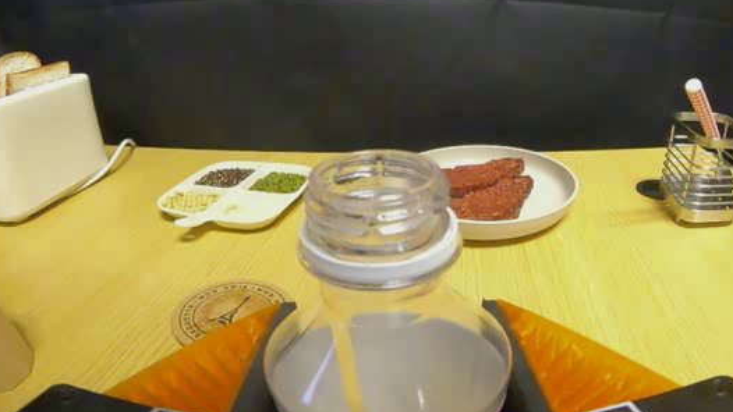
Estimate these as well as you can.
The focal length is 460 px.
what's the gap in depth from point <684, 280> to point <562, 258>
Tell me briefly.
6.1 centimetres farther.
What's the length of the vector from point <684, 280> to point <450, 164>? Tell me briefly.
The distance is about 30.6 centimetres.
Along the viewing direction, how far away is point <460, 34>? Tell me briefly.
59.1 centimetres from the camera.
Which is nearest the camera out of point <513, 280> and point <450, 164>? Tell me briefly.
Looks like point <513, 280>.
What's the range from the camera to point <49, 162>? Tell me briefly.
Around 47.2 centimetres.
Range to point <124, 152>? Tell me briefly.
Around 68.3 centimetres.
Length of the straight line joining point <460, 34> and point <513, 280>? Tell me briefly.
Roughly 42.7 centimetres in a straight line.
Please determine how far apart point <124, 152> and point <49, 162> are. Tell me briefly.
The distance is about 21.6 centimetres.
